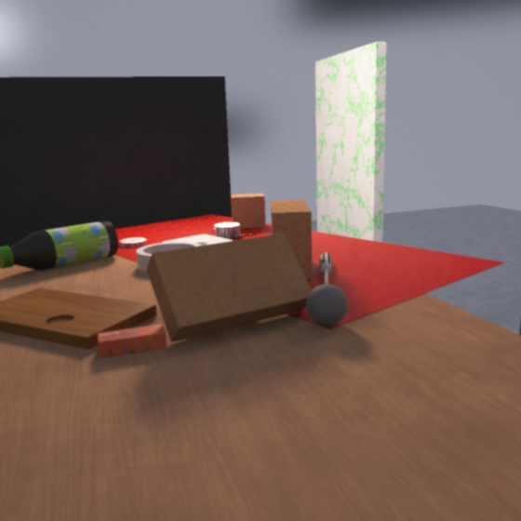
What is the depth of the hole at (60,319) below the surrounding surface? About 4 mm.
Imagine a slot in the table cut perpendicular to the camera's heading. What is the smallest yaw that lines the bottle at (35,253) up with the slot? About 45°.
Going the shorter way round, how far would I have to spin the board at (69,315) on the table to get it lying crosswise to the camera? About 27°.
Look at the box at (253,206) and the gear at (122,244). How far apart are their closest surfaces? About 184 mm.
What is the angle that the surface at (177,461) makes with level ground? About 0°.
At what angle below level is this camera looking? About 14°.
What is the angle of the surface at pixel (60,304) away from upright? About 90°.
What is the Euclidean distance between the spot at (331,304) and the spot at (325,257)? About 234 mm.
